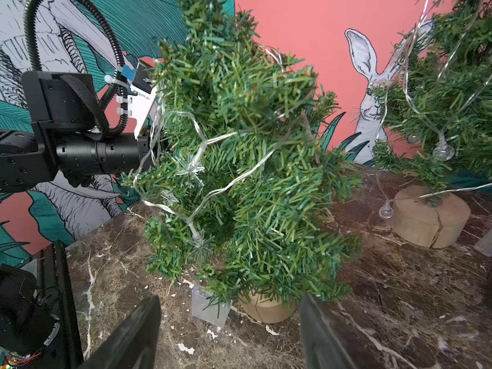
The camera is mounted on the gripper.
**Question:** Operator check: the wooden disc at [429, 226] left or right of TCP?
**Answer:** Right.

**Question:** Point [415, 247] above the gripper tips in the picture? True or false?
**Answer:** True.

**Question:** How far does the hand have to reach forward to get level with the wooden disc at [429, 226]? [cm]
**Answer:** About 20.8 cm.

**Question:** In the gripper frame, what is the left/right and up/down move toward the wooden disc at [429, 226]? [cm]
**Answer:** 31.8 cm right; 10.5 cm down.

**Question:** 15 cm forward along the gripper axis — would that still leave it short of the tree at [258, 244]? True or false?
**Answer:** False.

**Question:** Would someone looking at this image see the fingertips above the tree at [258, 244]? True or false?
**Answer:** False.

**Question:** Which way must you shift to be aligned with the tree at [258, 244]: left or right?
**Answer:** Right.

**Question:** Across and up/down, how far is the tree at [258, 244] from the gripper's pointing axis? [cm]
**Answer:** 2.9 cm right; 4.0 cm down.

